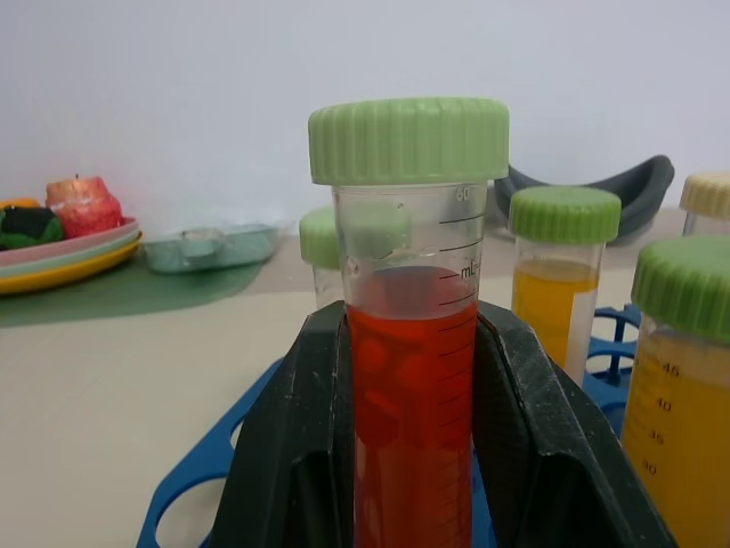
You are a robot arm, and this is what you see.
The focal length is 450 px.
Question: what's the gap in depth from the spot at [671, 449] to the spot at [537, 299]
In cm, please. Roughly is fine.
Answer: 5

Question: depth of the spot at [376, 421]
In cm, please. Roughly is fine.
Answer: 8

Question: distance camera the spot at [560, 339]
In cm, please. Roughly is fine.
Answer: 17

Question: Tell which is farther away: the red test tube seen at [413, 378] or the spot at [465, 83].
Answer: spot at [465, 83]

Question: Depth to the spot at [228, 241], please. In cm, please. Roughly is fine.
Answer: 47

